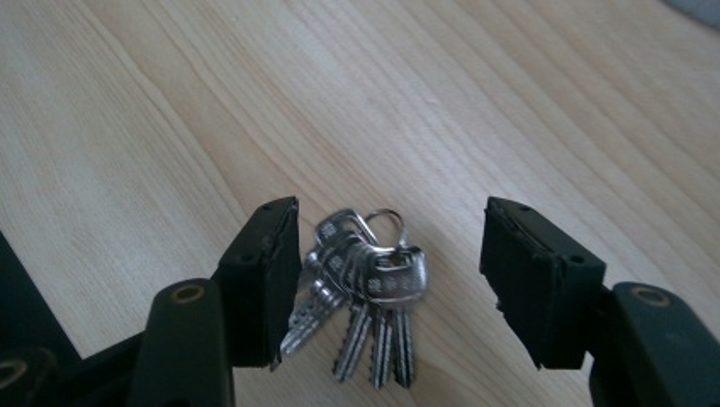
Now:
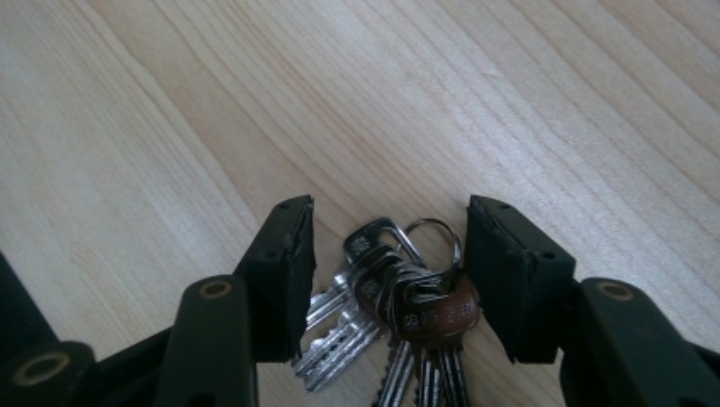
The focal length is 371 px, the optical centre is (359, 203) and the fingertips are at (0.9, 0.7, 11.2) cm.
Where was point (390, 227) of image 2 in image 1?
[352, 215]
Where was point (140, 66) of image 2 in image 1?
[149, 83]
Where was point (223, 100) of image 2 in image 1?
[220, 113]
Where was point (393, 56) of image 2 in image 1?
[358, 85]
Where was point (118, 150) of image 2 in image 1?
[124, 150]
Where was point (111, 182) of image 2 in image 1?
[116, 176]
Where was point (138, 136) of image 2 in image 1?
[144, 139]
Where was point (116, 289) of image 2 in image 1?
[113, 269]
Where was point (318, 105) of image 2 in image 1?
[298, 120]
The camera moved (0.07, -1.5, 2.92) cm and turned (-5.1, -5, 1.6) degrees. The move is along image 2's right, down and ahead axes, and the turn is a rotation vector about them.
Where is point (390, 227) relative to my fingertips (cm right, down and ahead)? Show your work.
Match in image 1: (352, 215)
Lens distortion: small
Without the rotation = (352, 215) rotated by (5.1, 5, -1.6) degrees = (384, 182)
Disparity in y = 182 - 227 = -45 px
Pixels from centre = 182 - 203 = -21 px
Depth = (focal length × move down - pixels from centre × move ahead) / disparity = (371 × (-1.5) - (-21) × 2.92) / (-45) = (-556.5 - (-61.32)) / (-45) = -495.18 / (-45) = 11.0 cm
Right of the camera = (x - centre x) × depth / focal length = (390 - 359) × 11.0 / 371 = 0.9 cm
Down from the camera = (y - centre y) × depth / focal length = (227 - 203) × 11.0 / 371 = 0.7 cm
From the fingertips = (right, down, depth) - fingertips = (0.9, 0.7, 11.0) - (0.9, 0.7, 11.2) = (0.0, 0.0, -0.2) cm
Would closing now pinch that exact spot? yes
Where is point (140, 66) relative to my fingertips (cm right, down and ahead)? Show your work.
Match in image 1: (149, 83)
Lens distortion: small
Without the rotation = (149, 83) rotated by (5.1, 5, -1.6) degrees = (180, 57)
Disparity in x = 180 - 140 = 40 px
Pixels from centre = 180 - 359 = -179 px
Depth = (focal length × move right - pixels from centre × move ahead) / disparity = (371 × 0.07 - (-179) × 2.92) / 40 = (25.97 - (-522.68)) / 40 = 548.65 / 40 = 13.7 cm
Right of the camera = (x - centre x) × depth / focal length = (140 - 359) × 13.7 / 371 = -8.1 cm
Down from the camera = (y - centre y) × depth / focal length = (66 - 203) × 13.7 / 371 = -5.1 cm
From the fingertips = (right, down, depth) - fingertips = (-8.1, -5.1, 13.7) - (0.9, 0.7, 11.2) = (-9.0, -5.8, 2.5) cm
Would closing now pinch that exact spot? no
